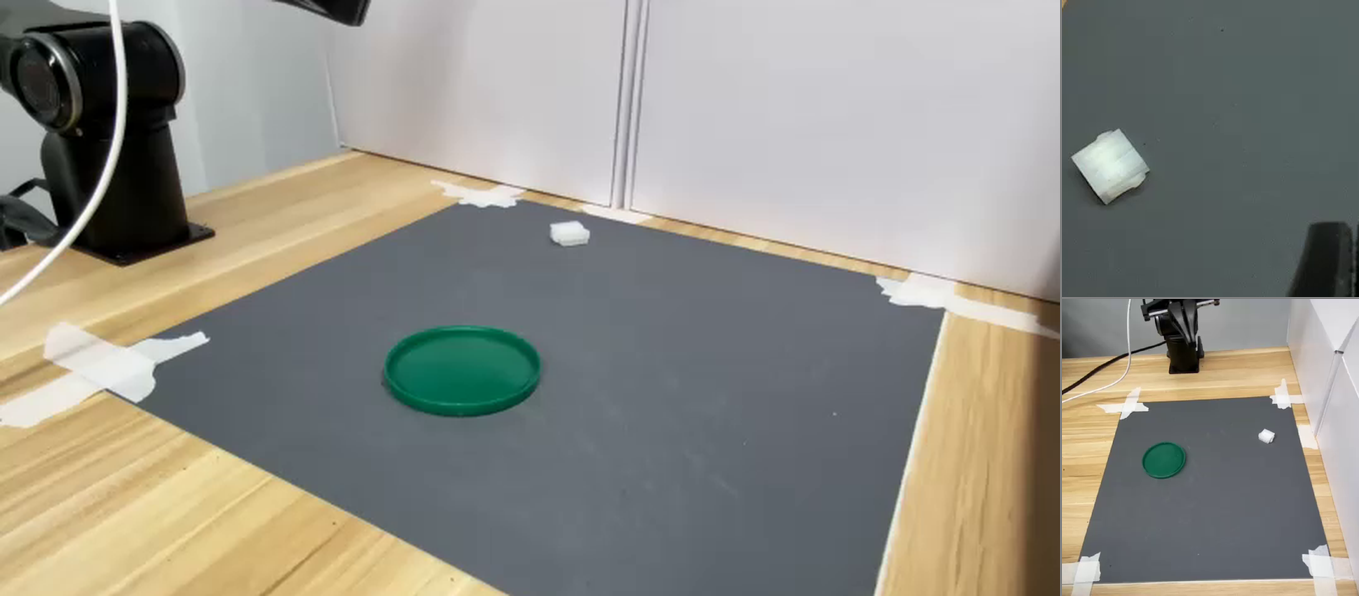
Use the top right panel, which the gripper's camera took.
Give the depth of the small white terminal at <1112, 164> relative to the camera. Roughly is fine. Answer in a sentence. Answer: Relative to the camera, the small white terminal at <1112, 164> sits at a depth of 33 centimeters.
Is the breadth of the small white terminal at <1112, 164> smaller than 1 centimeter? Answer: No.
